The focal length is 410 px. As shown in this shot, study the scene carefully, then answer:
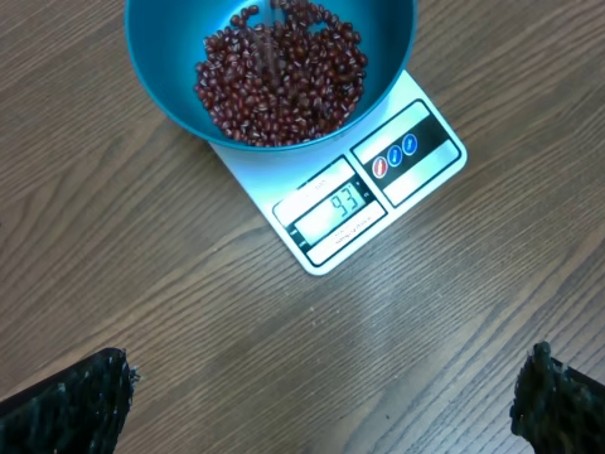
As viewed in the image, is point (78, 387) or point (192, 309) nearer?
point (78, 387)

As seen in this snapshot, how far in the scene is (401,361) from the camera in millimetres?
301

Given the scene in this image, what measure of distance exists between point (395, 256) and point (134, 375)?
0.216 metres

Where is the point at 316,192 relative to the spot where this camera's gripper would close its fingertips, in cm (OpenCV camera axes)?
(0.5, -5.9, 20.7)

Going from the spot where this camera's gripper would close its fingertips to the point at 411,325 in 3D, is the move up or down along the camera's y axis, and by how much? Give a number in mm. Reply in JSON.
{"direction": "down", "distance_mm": 41}

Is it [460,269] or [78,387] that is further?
[460,269]

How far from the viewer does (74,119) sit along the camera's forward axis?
1.135ft

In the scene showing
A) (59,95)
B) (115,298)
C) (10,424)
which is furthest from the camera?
(59,95)

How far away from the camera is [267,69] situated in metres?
0.286

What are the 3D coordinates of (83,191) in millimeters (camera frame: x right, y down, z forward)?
(-173, -29, 337)

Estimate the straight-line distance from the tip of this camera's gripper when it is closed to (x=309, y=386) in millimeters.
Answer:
225

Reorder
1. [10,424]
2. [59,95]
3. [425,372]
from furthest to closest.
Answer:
1. [59,95]
2. [425,372]
3. [10,424]

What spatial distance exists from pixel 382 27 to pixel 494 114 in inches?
4.71

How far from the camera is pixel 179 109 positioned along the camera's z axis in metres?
0.259

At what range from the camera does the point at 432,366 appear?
0.299 m

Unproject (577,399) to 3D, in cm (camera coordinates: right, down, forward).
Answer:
(5.1, 3.2, 7.1)

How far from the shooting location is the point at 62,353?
321 mm

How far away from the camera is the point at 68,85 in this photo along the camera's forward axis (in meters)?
0.351

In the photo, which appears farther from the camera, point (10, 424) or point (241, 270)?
point (241, 270)

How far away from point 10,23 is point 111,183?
17.0 cm

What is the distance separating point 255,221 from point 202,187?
0.051 m

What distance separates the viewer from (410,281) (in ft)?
1.011

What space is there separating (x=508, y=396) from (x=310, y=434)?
0.491ft

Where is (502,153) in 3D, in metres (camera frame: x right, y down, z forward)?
(0.160, -0.059, 0.316)

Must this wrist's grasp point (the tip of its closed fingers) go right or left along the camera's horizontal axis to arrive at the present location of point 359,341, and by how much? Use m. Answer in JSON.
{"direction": "right", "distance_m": 0.038}

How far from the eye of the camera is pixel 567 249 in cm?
30.3
